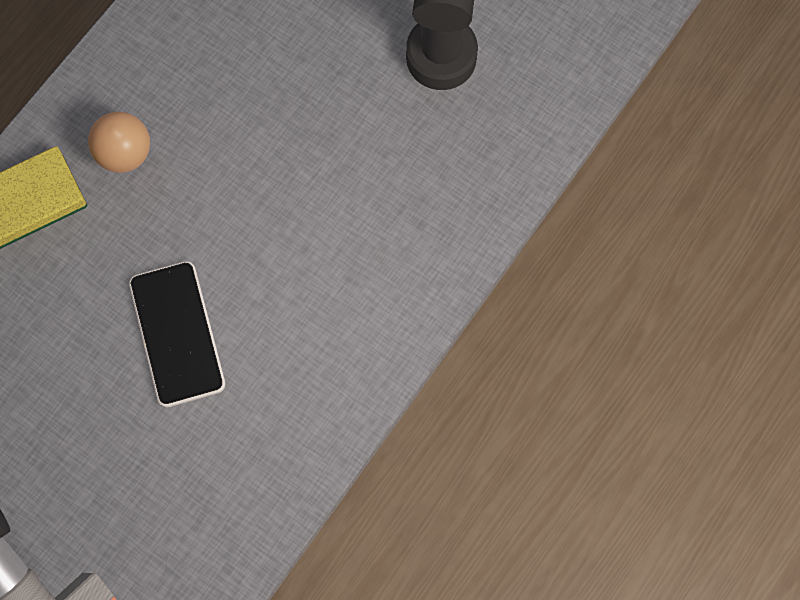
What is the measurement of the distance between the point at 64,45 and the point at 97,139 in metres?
1.114

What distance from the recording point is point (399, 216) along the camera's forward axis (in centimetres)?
149.5

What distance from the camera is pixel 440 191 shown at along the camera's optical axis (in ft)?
4.931

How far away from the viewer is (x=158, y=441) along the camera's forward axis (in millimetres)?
1425

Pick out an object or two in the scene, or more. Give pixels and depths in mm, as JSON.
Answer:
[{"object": "ball", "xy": [119, 142], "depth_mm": 1452}]

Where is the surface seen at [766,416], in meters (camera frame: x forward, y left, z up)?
(2.291, -0.621, -0.197)

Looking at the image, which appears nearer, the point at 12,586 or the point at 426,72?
the point at 12,586

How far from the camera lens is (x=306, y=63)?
60.92 inches

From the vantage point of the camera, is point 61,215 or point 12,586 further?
point 61,215

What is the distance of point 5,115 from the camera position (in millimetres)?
2451

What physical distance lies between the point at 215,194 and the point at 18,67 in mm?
1135

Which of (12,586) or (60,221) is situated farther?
(60,221)

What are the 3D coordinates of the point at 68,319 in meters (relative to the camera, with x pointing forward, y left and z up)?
(1.463, 0.358, -0.021)

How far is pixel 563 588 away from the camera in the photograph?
7.256ft

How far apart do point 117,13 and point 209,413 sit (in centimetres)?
48.7

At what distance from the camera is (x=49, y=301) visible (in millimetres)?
1468

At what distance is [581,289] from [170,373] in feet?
3.543

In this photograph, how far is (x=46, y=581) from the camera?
54.50 inches
